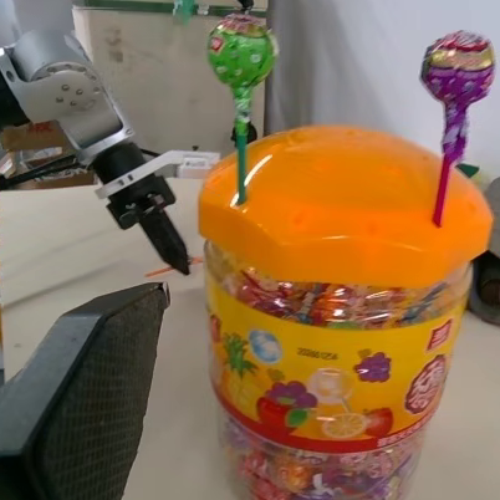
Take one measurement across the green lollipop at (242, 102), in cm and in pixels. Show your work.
Actual size ≈ 7.3 cm
Edges: (242, 14), (242, 203)
Size in pixels = 203 - 14 = 189 px
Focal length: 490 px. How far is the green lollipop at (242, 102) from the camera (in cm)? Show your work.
Depth = focal length × actual size / size in pixels = 490 × 7.3 / 189 = 18.9 cm
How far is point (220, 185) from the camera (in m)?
0.218
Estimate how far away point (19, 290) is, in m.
0.483
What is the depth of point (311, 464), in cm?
25.3
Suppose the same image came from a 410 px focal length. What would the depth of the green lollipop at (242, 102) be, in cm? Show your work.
Depth = focal length × actual size / size in pixels = 410 × 7.3 / 189 = 15.8 cm
